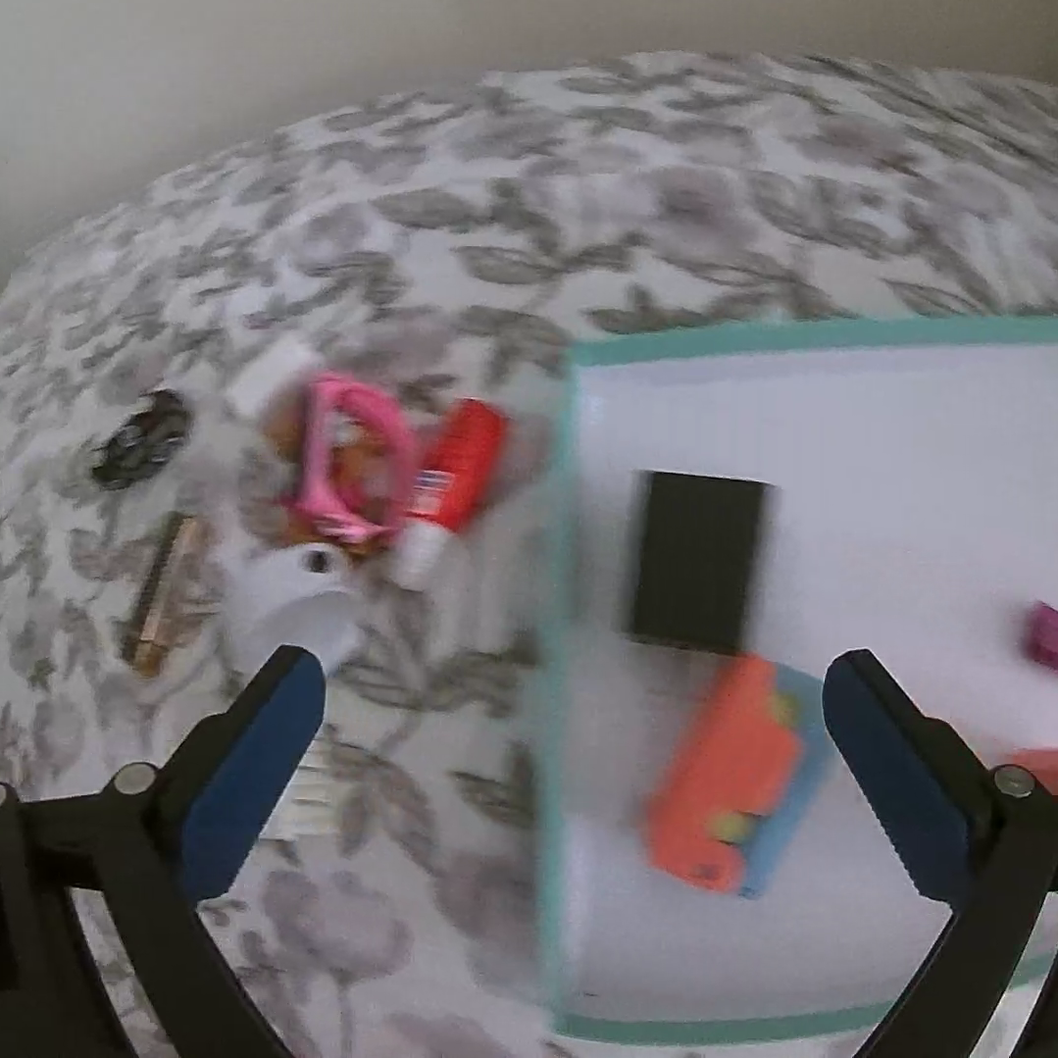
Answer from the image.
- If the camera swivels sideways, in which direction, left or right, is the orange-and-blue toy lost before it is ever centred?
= left
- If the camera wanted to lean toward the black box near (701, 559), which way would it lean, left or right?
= right
